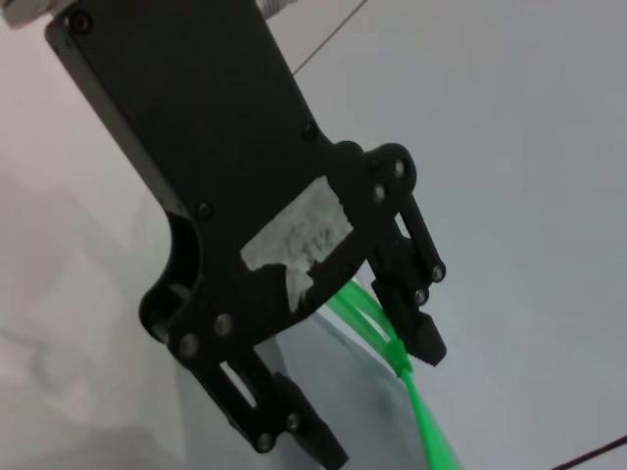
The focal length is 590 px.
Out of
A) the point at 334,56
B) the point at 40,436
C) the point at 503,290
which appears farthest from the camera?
the point at 334,56

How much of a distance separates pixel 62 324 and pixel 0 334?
0.094ft

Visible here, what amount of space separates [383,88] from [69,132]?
28.6 centimetres

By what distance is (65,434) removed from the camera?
24.9 centimetres

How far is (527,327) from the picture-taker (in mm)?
436

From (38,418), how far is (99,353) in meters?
0.044

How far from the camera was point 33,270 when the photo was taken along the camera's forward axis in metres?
0.285

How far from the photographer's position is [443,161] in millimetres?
494

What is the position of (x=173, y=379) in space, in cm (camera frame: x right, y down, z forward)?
(-7.5, 7.4, 30.7)

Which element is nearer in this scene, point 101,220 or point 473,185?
point 101,220

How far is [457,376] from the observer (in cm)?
46.6

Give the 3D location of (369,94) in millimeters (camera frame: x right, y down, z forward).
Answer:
(46, -132, 551)

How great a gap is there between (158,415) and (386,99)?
355 millimetres

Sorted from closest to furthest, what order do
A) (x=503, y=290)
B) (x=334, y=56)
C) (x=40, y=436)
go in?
(x=40, y=436), (x=503, y=290), (x=334, y=56)

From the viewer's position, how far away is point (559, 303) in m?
0.423

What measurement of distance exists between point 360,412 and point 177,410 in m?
0.148

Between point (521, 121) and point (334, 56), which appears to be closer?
point (521, 121)

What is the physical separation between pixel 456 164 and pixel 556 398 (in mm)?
193

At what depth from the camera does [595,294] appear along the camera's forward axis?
40.9 centimetres

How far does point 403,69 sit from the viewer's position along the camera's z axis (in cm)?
53.0

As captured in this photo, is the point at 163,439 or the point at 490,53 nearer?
the point at 163,439

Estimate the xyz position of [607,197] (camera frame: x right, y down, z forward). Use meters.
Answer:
(0.197, -0.027, 0.410)

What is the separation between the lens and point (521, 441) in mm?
427
